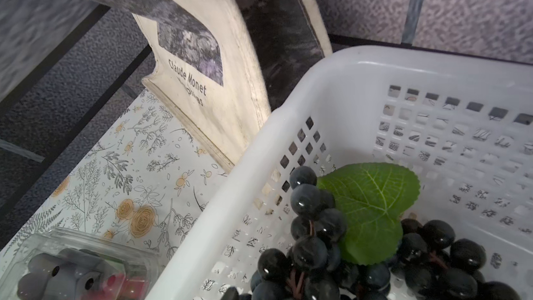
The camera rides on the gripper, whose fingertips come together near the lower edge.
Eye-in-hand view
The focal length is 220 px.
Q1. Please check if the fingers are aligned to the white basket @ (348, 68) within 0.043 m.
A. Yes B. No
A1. B

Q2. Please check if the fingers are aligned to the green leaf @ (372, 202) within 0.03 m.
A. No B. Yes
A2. A

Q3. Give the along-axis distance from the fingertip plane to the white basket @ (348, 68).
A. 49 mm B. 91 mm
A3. B

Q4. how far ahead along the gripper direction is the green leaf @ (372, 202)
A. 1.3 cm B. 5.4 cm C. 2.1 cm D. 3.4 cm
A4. B

